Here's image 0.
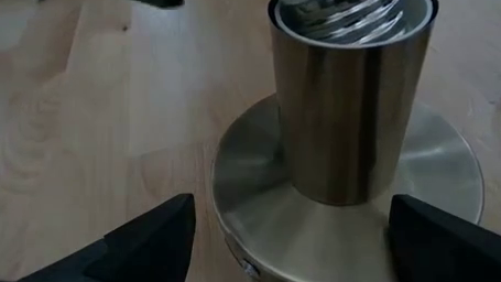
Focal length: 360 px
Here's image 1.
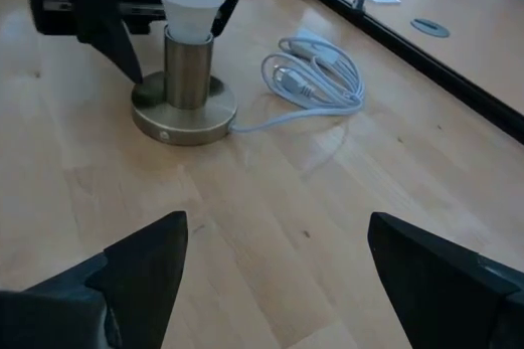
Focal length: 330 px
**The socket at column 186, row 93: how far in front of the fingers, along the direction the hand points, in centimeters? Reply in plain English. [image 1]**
About 18.6 centimetres along the axis.

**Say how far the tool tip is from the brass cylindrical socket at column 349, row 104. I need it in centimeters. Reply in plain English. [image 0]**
Roughly 3.6 centimetres.

